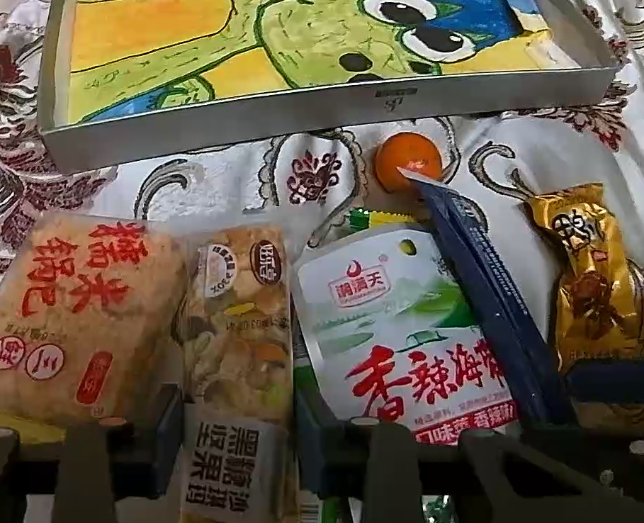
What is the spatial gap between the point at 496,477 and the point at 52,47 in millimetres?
318

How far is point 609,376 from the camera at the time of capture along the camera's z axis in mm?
179

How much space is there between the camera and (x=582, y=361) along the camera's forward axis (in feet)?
0.61

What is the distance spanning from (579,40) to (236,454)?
0.35 metres

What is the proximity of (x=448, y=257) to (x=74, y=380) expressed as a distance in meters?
0.15

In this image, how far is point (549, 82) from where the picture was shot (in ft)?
0.95

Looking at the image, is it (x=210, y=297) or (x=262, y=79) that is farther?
(x=262, y=79)

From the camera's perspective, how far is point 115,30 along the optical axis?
1.044 feet

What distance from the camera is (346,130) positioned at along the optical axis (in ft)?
0.92

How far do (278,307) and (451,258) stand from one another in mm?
82

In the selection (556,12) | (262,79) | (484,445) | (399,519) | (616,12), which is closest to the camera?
(399,519)

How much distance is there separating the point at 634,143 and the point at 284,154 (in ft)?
0.74

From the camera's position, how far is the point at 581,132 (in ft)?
0.92

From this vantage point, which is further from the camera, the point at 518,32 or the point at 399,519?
the point at 518,32

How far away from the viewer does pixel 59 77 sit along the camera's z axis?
0.902 ft

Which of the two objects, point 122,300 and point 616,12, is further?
point 616,12

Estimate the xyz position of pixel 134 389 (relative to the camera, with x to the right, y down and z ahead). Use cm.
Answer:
(-6.5, 4.5, 17.3)

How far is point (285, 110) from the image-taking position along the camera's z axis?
265 millimetres

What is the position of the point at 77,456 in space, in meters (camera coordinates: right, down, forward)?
(-0.041, 0.034, 0.079)

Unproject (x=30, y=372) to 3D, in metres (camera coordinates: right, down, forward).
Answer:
(-0.105, 0.041, 0.166)

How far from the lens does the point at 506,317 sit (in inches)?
7.62

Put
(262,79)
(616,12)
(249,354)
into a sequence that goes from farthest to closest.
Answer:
(616,12)
(262,79)
(249,354)

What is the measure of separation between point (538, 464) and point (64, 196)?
0.25 m
